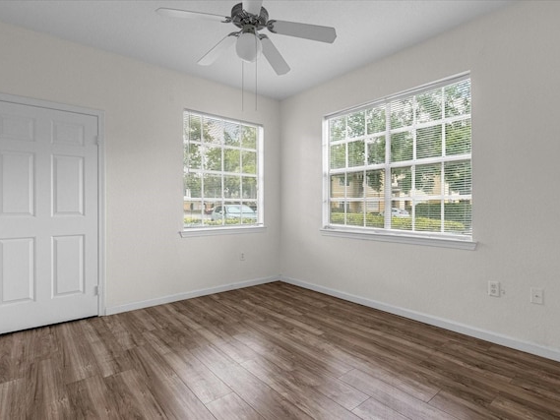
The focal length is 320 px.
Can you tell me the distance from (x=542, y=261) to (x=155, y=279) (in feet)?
12.3

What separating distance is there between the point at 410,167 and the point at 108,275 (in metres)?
3.40

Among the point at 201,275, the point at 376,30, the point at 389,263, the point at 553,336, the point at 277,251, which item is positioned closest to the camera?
the point at 553,336

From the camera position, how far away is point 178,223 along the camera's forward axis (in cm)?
391

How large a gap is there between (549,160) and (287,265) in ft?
10.9

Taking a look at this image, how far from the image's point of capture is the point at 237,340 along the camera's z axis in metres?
2.73

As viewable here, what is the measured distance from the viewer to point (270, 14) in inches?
106

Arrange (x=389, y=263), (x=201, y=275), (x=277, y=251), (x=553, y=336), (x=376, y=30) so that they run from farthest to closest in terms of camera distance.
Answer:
(x=277, y=251) > (x=201, y=275) > (x=389, y=263) > (x=376, y=30) > (x=553, y=336)

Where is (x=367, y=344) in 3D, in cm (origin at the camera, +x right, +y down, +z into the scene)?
(73, 112, 262)

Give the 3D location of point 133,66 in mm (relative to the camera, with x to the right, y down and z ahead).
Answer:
(-1622, -1592, 3552)

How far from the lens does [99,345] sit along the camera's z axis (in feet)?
8.70

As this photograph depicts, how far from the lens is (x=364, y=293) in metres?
3.70

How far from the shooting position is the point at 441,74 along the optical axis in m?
2.98

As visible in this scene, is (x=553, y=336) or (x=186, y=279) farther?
(x=186, y=279)

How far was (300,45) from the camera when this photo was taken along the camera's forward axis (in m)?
3.21

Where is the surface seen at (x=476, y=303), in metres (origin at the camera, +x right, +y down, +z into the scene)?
(1.74, 0.82, 2.76)

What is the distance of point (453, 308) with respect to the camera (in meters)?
2.92

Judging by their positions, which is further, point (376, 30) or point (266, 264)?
point (266, 264)

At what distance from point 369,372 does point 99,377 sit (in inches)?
72.1

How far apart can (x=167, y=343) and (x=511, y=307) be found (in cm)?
285

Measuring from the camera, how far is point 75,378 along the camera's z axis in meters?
2.15

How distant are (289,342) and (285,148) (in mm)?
2938

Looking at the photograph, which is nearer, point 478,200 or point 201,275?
point 478,200
